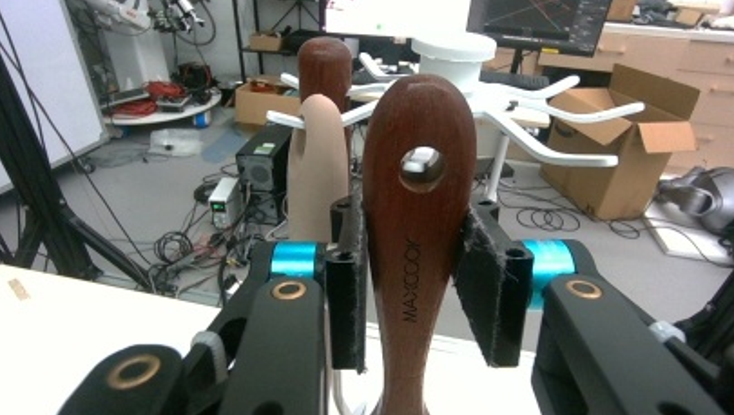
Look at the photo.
Which is further off, point (386, 258) or point (269, 37)? point (269, 37)
Say the depth of point (198, 58). I need it in metres. Leave out the unit. 3.14
In the actual world, point (386, 258) is how far from point (421, 194), in metres? Leave out the unit. 0.02
Give me the range from the camera to point (140, 174). I need it in metres. Leave out the unit. 2.17
Which sits closer to the camera, point (718, 151) or point (421, 194), in this frame? point (421, 194)
Tell me the distance between point (198, 58) and point (183, 42). I need it in metres. Leave out the unit. 0.15
how far away is point (140, 174) from point (269, 37)
I need it in metres. Leave out the unit. 1.31
Give me the range from the camera to point (183, 42). I need it in metres. Leave out the unit. 3.09
